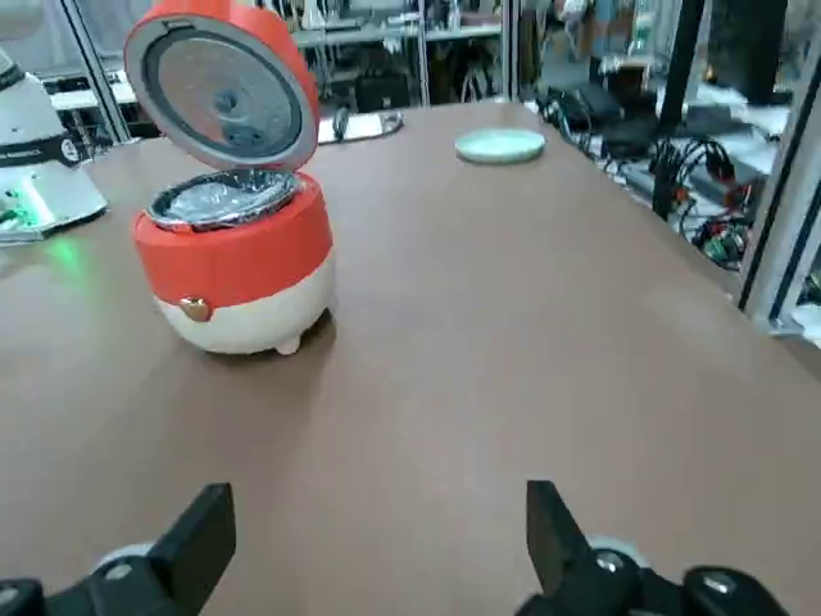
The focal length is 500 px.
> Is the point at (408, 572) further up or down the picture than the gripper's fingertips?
In the picture, the point at (408, 572) appears further down.
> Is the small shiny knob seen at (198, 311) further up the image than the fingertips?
Yes.
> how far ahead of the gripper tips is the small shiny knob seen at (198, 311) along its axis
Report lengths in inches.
Estimated 11 in.
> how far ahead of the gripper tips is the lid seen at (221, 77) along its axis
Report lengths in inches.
Estimated 12 in.
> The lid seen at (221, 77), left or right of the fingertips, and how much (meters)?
From here, 0.16 m left.
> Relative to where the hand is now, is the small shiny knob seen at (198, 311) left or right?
left
